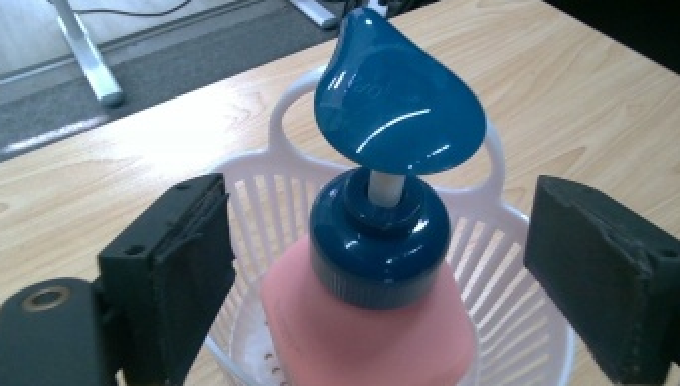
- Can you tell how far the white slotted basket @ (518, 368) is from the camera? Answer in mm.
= 163
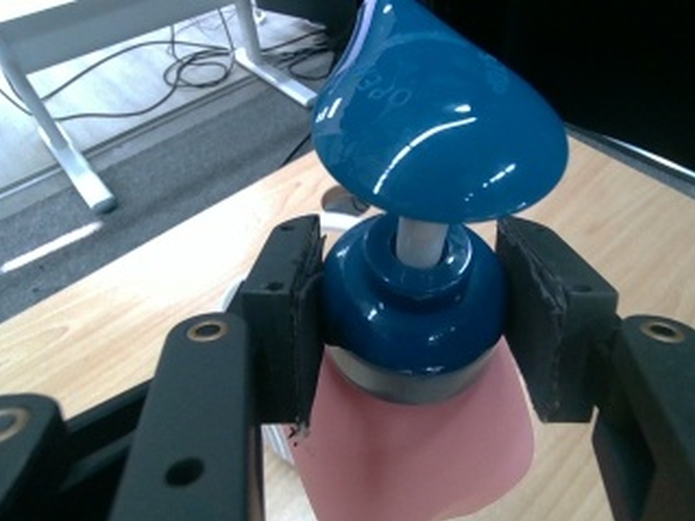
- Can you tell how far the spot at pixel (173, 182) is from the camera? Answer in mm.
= 1492
